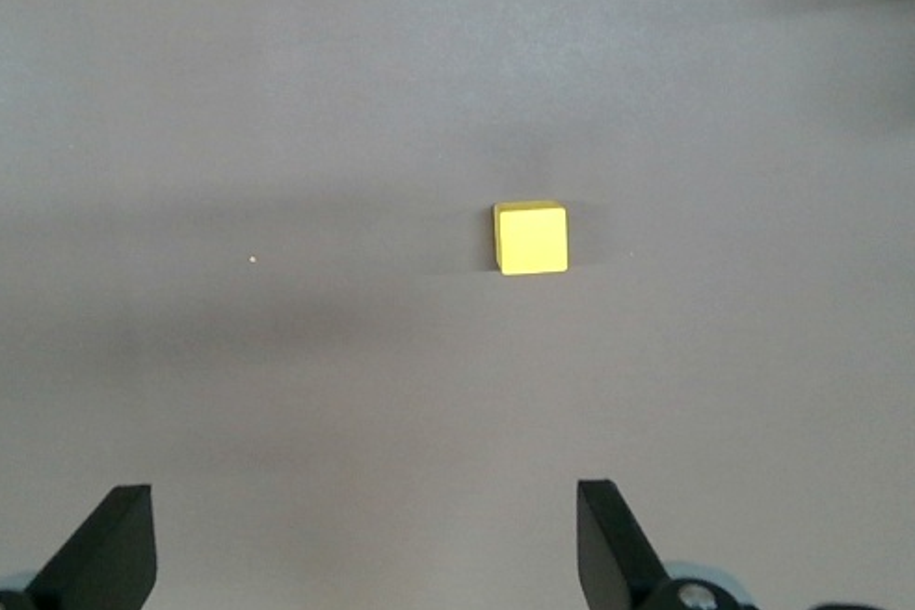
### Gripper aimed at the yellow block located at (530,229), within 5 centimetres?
No

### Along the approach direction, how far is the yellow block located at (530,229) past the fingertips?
Around 0.383 metres

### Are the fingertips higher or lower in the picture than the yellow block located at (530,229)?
Lower

